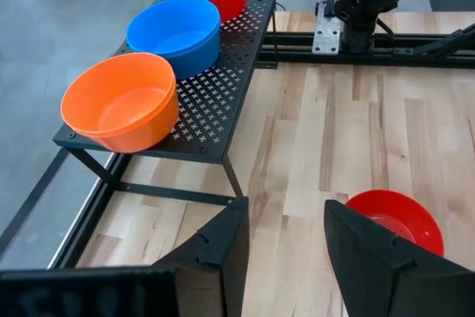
<question>Tell me how wide the orange mini bowl at pixel x=119, y=100 is.
[A] 8 cm [B] 5 cm [C] 12 cm</question>
<answer>[C] 12 cm</answer>
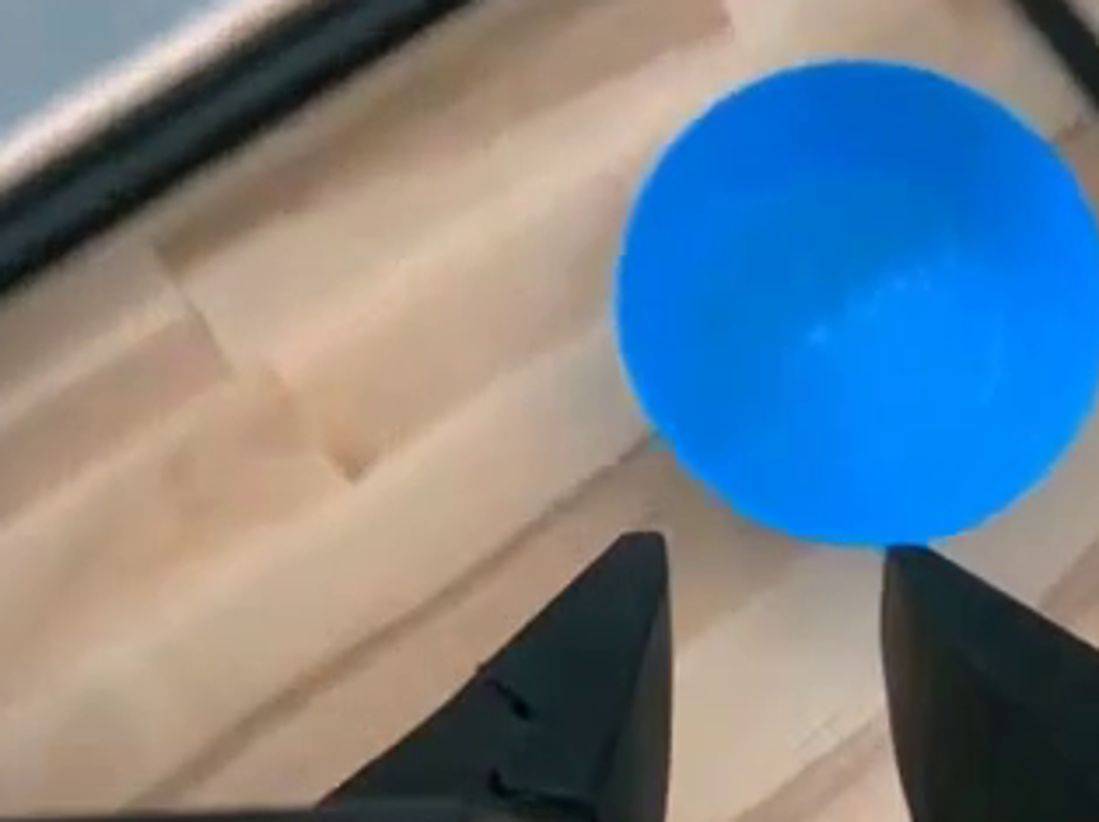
<question>Tell me how wide the blue bowl is.
[A] 12 cm [B] 7 cm</question>
<answer>[A] 12 cm</answer>
